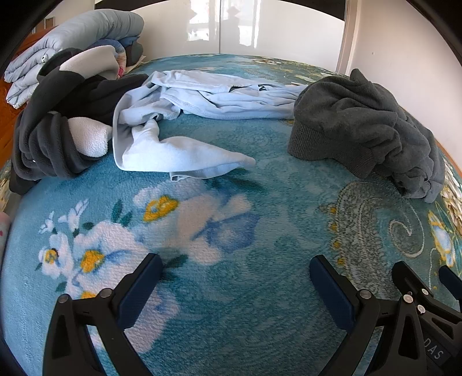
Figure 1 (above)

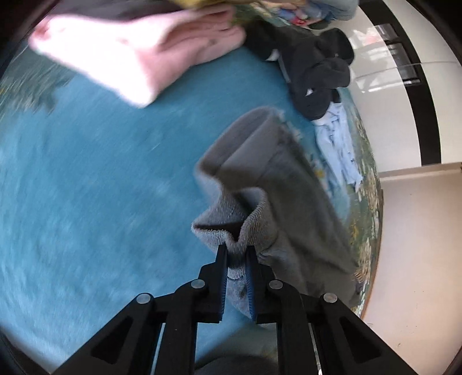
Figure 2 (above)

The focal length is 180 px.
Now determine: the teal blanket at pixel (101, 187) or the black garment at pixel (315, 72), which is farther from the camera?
black garment

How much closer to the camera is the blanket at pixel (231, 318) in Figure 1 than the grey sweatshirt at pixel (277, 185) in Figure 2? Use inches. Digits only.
5.2

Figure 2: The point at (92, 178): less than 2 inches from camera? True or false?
false

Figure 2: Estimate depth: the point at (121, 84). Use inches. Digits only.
4.3

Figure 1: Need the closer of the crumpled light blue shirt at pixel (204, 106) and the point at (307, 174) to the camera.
point at (307, 174)

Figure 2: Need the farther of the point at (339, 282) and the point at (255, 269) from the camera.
point at (339, 282)

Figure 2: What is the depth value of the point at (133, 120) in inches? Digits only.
5.0

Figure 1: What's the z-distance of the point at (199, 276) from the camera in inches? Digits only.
3.6

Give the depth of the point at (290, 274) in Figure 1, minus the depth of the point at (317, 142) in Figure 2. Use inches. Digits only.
-9.6

